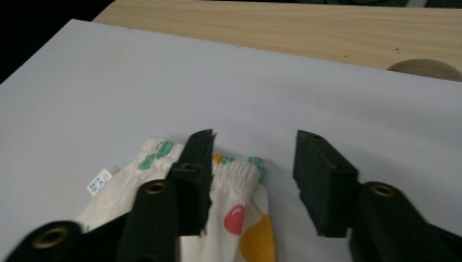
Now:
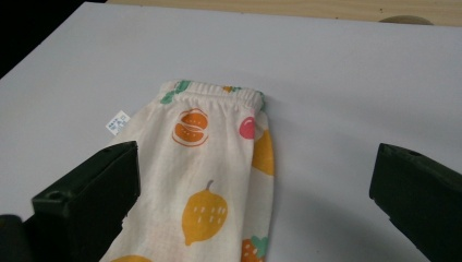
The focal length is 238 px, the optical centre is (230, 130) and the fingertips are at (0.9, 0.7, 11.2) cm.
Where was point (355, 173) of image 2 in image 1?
out of view
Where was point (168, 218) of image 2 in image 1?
out of view
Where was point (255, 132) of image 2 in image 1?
[244, 224]
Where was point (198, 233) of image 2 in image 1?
out of view
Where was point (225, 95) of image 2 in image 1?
[213, 169]
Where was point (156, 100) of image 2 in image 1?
[135, 163]
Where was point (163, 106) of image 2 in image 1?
[140, 174]
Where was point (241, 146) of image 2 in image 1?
[223, 243]
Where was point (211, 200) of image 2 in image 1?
out of view
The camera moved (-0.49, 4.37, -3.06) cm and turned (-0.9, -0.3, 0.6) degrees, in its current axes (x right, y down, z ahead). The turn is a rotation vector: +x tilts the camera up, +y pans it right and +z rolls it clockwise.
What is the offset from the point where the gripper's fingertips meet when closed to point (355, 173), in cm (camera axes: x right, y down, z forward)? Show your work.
Match in image 1: out of view, so can't triangulate
Depth: about 13.6 cm
Right of the camera = (x - centre x) * depth / focal length = (355 - 230) * 13.6 / 238 = 7.1 cm
Down from the camera = (y - centre y) * depth / focal length = (173 - 130) * 13.6 / 238 = 2.5 cm
Offset = (right, down, depth) - fingertips = (7.1, 2.5, 13.6) - (0.9, 0.7, 11.2) = (6.2, 1.8, 2.4) cm
If I closed now, would that point be between the fingertips? no
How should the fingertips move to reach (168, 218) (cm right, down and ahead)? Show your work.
Match in image 1: out of view, so can't triangulate
Depth: about 15.3 cm
Right of the camera = (x - centre x) * depth / focal length = (168 - 230) * 15.3 / 238 = -4.0 cm
Down from the camera = (y - centre y) * depth / focal length = (218 - 130) * 15.3 / 238 = 5.7 cm
Offset = (right, down, depth) - fingertips = (-4.0, 5.7, 15.3) - (0.9, 0.7, 11.2) = (-4.9, 5.0, 4.1) cm
If I closed now, would that point be between the fingertips? no
